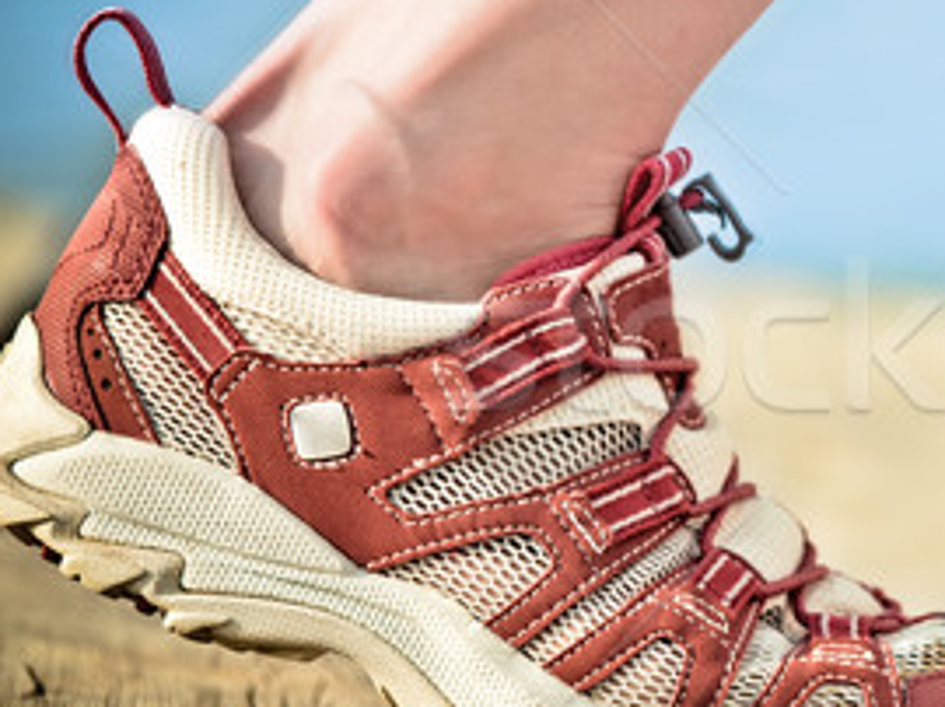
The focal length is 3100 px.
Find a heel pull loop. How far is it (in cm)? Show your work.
Position in the image: (145, 64)
Edges: (103, 12), (124, 141)
Size in the image = √((124 - 103)² + (141 - 12)²) = 131 px
Real size ≈ 3.0 cm
Depth = focal length × real size / size in the image = 3100 × 3.0 / 131 = 71.0 cm
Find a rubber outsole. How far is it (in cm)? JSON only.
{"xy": [428, 635], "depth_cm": 71.2}
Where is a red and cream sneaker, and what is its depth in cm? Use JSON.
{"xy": [484, 516], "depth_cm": 71.3}
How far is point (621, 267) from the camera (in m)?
0.717
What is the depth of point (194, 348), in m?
0.703
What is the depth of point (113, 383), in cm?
70.7
